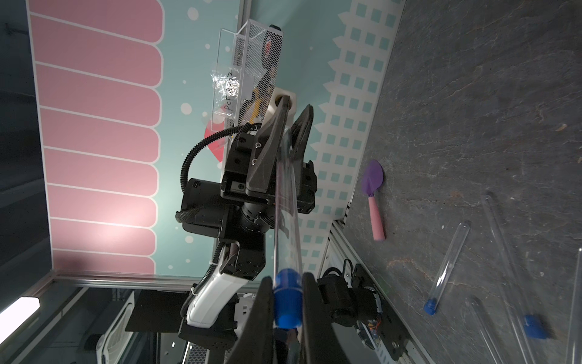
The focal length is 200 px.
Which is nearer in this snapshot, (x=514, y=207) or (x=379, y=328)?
(x=514, y=207)

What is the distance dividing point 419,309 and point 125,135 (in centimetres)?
83.5

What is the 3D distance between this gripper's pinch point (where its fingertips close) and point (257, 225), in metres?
0.196

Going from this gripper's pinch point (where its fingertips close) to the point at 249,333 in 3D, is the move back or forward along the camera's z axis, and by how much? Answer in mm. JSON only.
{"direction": "back", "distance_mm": 29}

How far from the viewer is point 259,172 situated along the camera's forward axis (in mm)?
191

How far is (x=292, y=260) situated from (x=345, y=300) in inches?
16.59

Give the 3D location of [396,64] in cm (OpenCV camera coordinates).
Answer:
(29.5, -27.8, 54.4)

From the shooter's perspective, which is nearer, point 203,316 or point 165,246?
point 203,316

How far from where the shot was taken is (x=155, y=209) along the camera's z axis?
0.674 m

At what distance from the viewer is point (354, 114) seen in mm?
686

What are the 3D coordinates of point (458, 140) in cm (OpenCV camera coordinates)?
(30.1, -5.8, 35.5)

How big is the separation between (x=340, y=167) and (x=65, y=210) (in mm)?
895

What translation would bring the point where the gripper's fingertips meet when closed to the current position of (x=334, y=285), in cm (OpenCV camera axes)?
(11.0, 18.2, 36.9)

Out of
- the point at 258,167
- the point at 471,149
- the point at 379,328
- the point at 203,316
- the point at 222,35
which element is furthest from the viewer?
the point at 222,35

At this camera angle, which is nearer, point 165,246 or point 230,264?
point 230,264

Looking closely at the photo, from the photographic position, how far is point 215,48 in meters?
0.574

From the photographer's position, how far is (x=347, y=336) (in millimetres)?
597

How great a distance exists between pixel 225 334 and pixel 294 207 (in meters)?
0.400

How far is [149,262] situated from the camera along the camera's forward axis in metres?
0.721

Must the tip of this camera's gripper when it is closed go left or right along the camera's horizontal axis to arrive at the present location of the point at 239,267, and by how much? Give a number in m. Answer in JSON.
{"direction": "left", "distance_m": 0.071}

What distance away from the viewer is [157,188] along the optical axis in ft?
2.153

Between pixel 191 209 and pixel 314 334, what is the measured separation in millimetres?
238

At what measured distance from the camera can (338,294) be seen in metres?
0.447

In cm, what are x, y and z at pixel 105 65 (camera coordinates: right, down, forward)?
(-48.9, -27.9, 54.8)

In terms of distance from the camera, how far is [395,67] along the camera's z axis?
546 mm

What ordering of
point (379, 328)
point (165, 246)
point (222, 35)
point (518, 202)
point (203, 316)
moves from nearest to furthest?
point (518, 202)
point (203, 316)
point (379, 328)
point (222, 35)
point (165, 246)

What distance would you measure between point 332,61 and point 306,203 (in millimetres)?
561
